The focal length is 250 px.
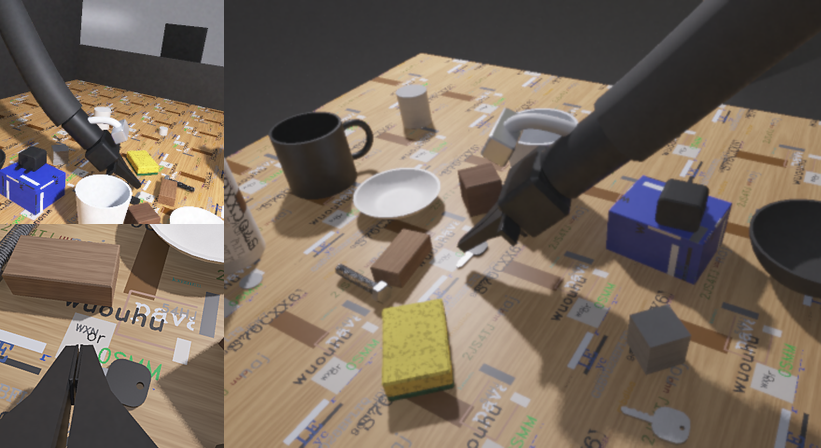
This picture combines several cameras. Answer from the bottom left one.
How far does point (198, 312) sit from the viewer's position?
0.513ft

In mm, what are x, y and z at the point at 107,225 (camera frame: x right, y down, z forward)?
(-4, -86, 192)

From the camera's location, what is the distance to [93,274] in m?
0.143

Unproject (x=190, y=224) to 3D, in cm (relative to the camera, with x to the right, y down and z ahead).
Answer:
(5.9, -8.4, 18.6)

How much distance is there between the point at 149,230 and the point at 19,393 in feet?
0.479

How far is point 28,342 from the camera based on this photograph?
5.82 inches

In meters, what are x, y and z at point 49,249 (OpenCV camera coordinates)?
(-0.039, -0.053, 0.152)

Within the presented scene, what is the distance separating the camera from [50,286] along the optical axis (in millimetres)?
148

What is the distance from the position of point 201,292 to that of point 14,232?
13.3cm

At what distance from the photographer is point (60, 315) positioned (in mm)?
156

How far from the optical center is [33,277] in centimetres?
14.3

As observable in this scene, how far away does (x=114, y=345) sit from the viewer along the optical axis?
14.7 cm

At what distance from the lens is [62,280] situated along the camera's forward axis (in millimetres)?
142

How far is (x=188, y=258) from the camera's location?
17.6cm
